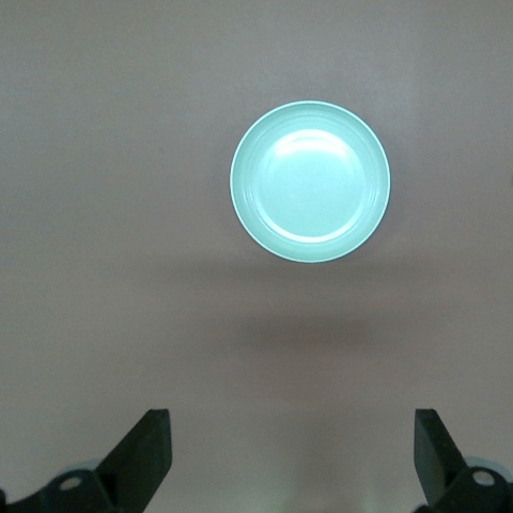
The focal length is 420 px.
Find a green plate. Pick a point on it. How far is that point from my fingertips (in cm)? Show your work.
Where the fingertips would meet: pixel (293, 417), depth ≈ 16.4 cm
Green plate: pixel (310, 170), depth ≈ 52.9 cm
Ahead = object depth − fingertip depth = 52.9 − 16.4 = 36.5 cm
Right of the fingertips ≈ -0.1 cm
Down from the fingertips ≈ -17.8 cm
Straight-line distance = √(ahead² + right² + down²) = √(36.5² + (-0.1)² + (-17.8)²) = 40.6 cm
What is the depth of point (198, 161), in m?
0.529
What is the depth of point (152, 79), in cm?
50.7
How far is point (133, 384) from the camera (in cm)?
59.2
